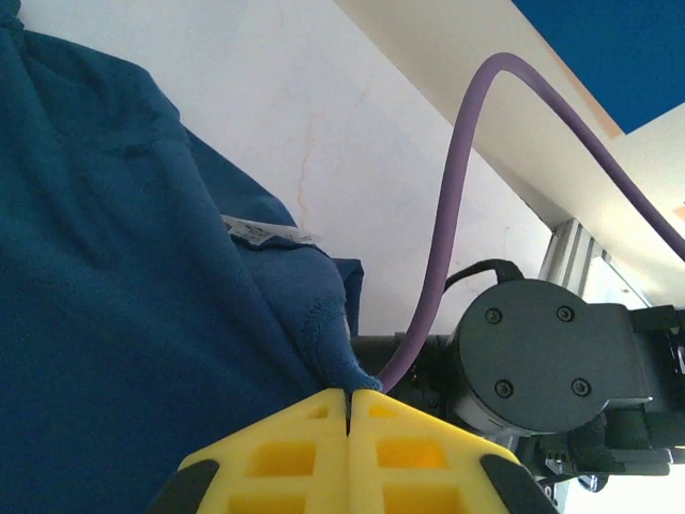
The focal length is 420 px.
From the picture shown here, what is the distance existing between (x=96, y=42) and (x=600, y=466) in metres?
0.47

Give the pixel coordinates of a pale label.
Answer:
[262, 229]

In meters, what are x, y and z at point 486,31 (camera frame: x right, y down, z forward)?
(0.184, -0.288, 0.536)

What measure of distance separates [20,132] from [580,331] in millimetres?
330

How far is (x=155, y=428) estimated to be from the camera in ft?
0.72

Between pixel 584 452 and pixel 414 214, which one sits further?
pixel 414 214

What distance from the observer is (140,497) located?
0.21 meters

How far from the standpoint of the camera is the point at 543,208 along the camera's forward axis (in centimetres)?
65.0

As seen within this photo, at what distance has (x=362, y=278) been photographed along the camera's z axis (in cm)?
38.2

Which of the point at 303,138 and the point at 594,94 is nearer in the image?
the point at 303,138

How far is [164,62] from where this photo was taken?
37.7 centimetres

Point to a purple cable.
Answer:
(455, 182)

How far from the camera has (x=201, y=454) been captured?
0.215 feet

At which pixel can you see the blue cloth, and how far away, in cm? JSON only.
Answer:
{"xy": [130, 322], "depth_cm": 22.7}

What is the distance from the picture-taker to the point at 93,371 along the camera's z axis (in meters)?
0.22

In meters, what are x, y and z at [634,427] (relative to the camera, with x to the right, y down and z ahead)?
(0.143, 0.084, 0.204)

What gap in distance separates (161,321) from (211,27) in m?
0.33

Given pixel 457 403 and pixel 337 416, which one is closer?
pixel 337 416

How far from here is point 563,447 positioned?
0.22 m

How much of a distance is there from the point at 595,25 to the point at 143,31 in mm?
483
